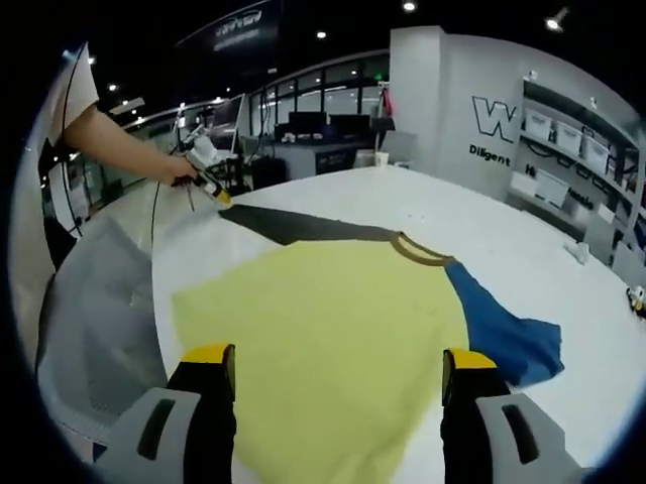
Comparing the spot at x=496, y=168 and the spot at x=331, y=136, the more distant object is the spot at x=331, y=136.
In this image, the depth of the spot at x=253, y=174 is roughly 2.67 m.
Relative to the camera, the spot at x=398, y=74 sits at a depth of 1.89 m.
